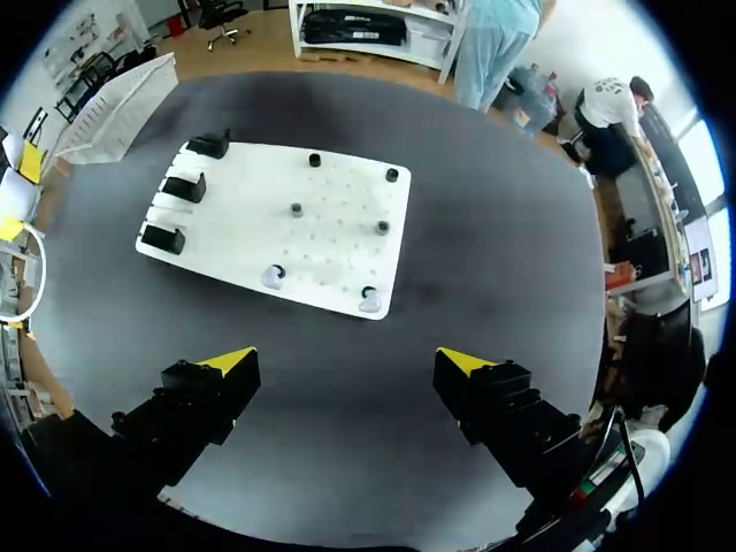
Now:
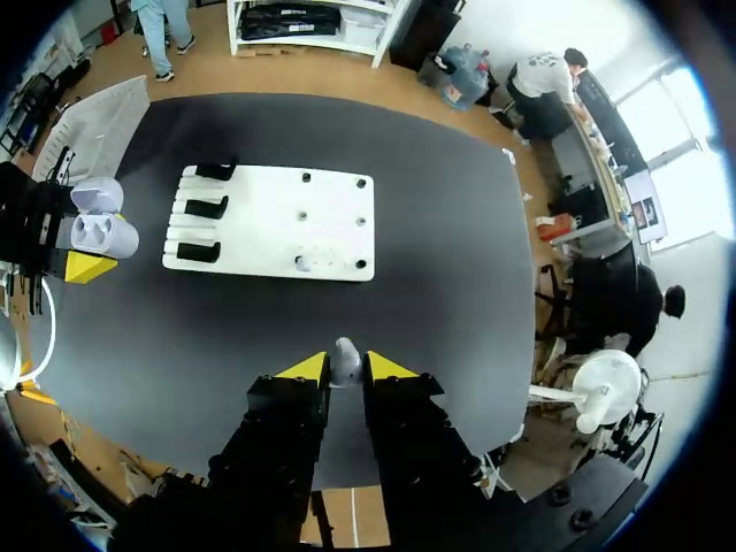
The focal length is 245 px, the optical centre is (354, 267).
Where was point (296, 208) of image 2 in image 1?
[290, 199]
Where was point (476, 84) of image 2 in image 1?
[544, 108]
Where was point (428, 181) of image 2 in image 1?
[489, 187]
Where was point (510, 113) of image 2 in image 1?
[577, 145]
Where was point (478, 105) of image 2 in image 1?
[546, 133]
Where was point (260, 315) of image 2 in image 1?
[217, 334]
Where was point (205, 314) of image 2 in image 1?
[161, 315]
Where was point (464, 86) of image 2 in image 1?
[531, 110]
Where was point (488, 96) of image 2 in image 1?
[555, 123]
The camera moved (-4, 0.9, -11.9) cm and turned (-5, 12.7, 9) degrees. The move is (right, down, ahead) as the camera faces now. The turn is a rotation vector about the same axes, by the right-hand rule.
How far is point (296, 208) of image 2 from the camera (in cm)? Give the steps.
In image 1: (290, 199)
Lens distortion: small
With the camera's turn undone = (290, 199) rotated by (5, -12.7, -9) degrees = (211, 185)
Shift in x = 211 - 296 = -85 px
Pixels from centre = 211 - 354 = -143 px
Depth = (focal length * move right - pixels from centre * move ahead) / shift = (245 * (-4) - (-143) * (-11.9)) / (-85) = (-980 - 1701.7) / (-85) = -2681.7 / (-85) = 31.5 cm
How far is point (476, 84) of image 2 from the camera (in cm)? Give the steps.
In image 1: (544, 108)
Lens distortion: too large to triangulate
Estimated depth: about 121.1 cm
